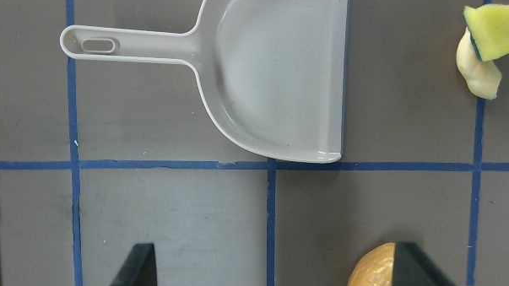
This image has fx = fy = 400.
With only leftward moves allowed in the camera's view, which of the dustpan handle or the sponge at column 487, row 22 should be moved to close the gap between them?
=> The sponge.
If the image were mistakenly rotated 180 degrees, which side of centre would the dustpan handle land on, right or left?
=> Right.
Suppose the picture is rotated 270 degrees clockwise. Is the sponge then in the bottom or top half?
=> Top.
